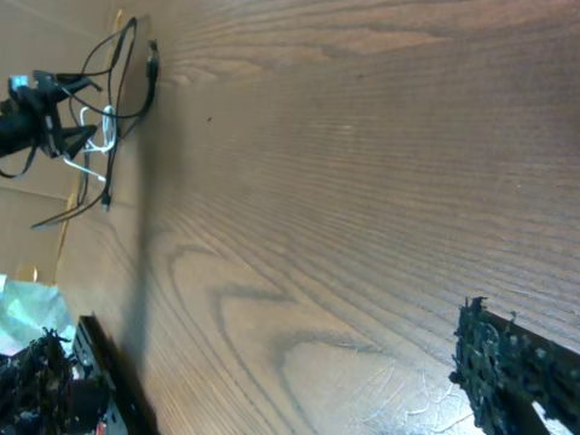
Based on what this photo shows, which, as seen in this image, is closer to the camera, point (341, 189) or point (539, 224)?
point (539, 224)

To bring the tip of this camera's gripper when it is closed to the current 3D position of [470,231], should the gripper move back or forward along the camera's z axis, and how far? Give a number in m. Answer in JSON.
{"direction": "forward", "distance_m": 0.108}

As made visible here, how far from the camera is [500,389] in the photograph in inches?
3.44

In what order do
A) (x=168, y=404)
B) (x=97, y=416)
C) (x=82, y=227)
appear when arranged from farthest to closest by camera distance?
(x=82, y=227) → (x=97, y=416) → (x=168, y=404)

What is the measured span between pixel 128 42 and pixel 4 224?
48.4 centimetres

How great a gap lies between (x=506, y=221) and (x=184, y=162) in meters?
0.357

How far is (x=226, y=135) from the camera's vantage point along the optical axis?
39.6 cm

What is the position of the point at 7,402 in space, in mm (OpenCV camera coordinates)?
(-54, 36, 69)

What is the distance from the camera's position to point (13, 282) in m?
0.835

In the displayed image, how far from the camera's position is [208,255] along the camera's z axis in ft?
1.250

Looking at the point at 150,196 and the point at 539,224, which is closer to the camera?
the point at 539,224

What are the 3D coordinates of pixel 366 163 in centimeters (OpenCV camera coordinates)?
(4.8, -3.4, 25.8)

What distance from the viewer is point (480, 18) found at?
21.9 cm

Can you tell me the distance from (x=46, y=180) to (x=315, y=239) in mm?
812

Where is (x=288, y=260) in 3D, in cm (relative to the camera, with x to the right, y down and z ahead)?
(-0.2, 3.2, 29.5)

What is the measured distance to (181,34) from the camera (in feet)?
1.782

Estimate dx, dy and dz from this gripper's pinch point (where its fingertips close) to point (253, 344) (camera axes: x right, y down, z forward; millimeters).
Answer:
(-19, 66, 212)

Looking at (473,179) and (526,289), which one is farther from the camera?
(473,179)

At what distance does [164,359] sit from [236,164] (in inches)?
8.75

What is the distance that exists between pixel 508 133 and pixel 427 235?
0.062m

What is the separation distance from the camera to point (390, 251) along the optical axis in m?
0.232

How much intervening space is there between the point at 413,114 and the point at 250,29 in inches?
9.27

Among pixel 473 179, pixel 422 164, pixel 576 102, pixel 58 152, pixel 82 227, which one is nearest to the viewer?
pixel 576 102

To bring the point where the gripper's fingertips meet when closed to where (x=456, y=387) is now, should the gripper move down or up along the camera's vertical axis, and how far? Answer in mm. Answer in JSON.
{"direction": "down", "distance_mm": 46}

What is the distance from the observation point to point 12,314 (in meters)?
0.838

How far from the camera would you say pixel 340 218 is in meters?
0.265

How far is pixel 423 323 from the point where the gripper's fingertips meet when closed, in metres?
0.142
